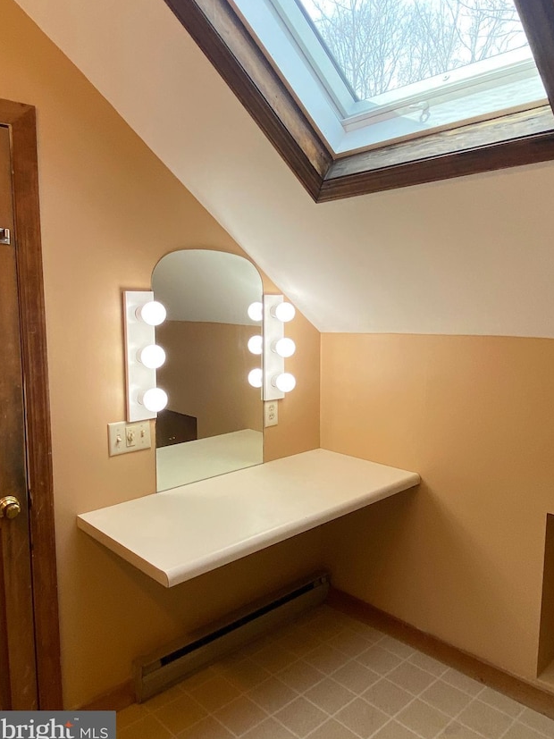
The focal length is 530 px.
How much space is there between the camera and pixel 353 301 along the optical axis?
2.04m

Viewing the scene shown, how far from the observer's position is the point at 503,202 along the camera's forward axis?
1330mm

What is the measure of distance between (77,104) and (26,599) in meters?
1.46

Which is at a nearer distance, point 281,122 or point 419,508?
point 281,122

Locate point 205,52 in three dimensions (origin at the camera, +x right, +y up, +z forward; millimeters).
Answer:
(-177, 779, 1315)

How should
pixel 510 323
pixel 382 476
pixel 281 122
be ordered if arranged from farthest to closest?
pixel 382 476
pixel 510 323
pixel 281 122

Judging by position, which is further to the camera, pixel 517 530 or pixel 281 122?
pixel 517 530

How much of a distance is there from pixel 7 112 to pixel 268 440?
1.44 m

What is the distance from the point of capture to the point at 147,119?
1.62 m

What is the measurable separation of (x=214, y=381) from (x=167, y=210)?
64cm

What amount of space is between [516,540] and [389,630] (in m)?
0.73

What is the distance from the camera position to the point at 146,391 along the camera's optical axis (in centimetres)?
179

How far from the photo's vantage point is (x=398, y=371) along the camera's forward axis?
6.86ft

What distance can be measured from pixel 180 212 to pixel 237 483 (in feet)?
3.24

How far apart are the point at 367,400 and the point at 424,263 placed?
725mm

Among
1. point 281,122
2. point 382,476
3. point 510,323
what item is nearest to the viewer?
point 281,122

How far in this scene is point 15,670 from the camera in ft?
5.14

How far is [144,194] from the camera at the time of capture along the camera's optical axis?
1.74 m

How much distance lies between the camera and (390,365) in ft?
6.96

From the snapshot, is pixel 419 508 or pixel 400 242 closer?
pixel 400 242

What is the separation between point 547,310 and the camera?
5.23ft

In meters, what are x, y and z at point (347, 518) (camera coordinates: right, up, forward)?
(0.31, -0.66, 2.37)

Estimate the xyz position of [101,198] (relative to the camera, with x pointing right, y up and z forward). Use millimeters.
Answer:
(-539, 524, 1642)
